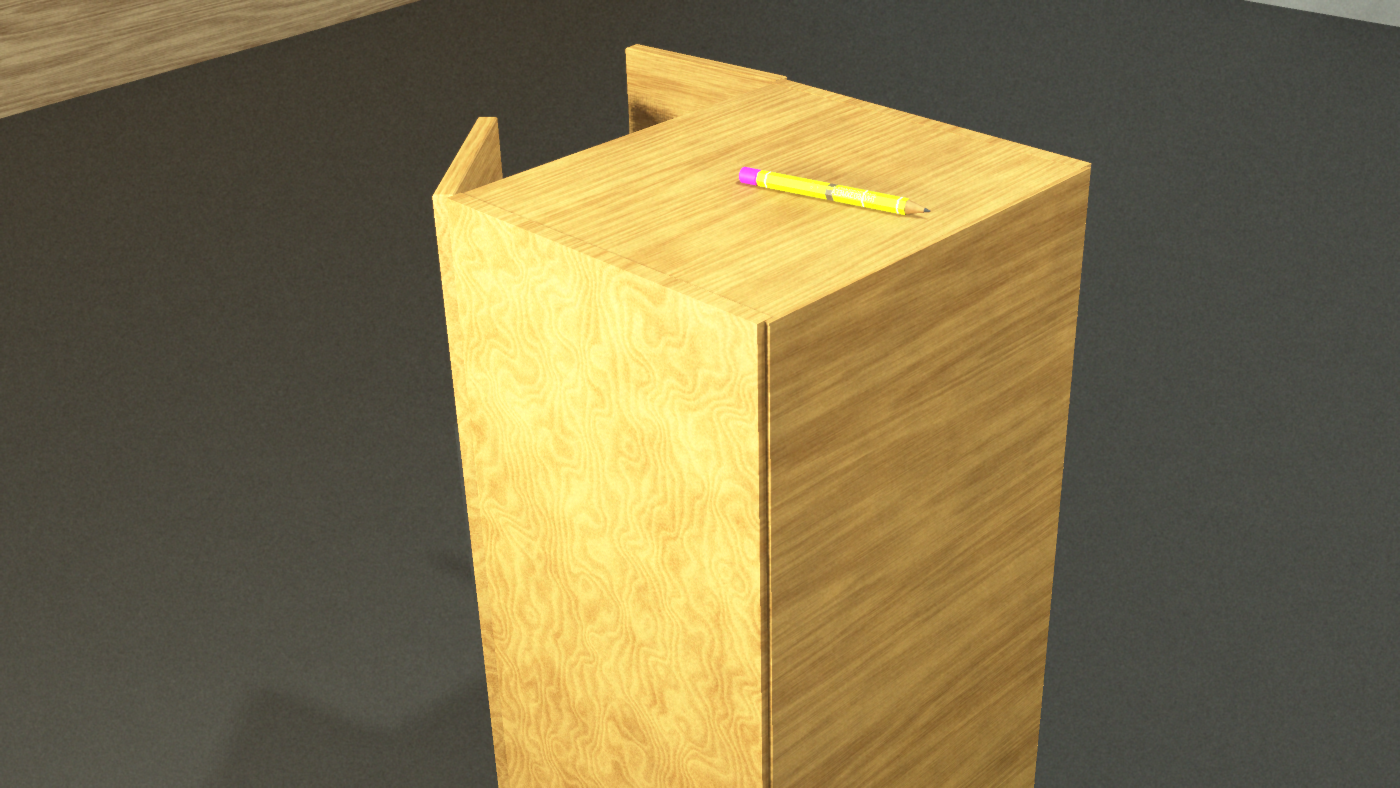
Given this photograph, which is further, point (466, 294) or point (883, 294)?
point (466, 294)

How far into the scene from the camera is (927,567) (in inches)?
43.00

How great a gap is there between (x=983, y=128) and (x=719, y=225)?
2.129 meters

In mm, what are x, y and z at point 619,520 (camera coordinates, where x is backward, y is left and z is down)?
(-1048, 51, 80)

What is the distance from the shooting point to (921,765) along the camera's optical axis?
1178mm

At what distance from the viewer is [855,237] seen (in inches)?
38.78

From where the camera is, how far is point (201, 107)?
10.712 feet

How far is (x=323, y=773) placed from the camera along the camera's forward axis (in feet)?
5.067

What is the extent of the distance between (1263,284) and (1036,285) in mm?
1480

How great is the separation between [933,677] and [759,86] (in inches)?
18.19

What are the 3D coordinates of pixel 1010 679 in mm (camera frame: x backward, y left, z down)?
(-1234, -232, 213)

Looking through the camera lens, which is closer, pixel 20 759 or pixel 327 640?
pixel 20 759

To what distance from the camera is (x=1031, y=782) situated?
1322 millimetres

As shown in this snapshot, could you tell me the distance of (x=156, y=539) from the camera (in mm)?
1902

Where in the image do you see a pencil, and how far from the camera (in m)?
(830, 191), 1.031 m

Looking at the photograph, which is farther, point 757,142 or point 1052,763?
point 1052,763

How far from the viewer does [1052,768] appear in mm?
1524

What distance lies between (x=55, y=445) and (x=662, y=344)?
4.601 feet
